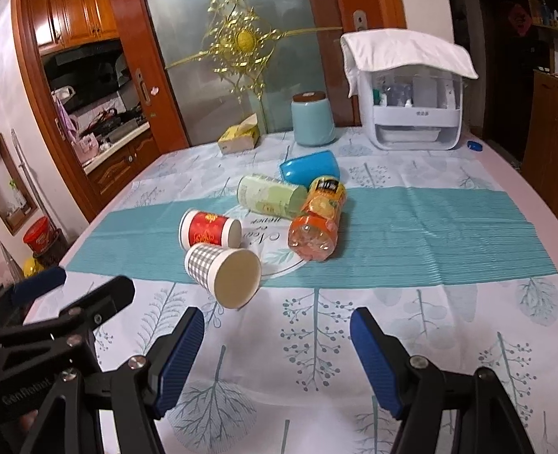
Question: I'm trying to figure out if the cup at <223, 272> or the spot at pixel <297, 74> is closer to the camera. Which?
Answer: cup at <223, 272>

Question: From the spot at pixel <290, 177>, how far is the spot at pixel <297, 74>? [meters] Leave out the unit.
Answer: 0.471

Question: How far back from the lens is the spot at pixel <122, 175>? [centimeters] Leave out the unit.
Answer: 147.1

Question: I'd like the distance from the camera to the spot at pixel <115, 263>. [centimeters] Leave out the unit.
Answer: 42.0

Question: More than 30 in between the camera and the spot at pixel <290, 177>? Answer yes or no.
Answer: no

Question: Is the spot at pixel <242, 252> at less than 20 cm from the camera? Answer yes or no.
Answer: no

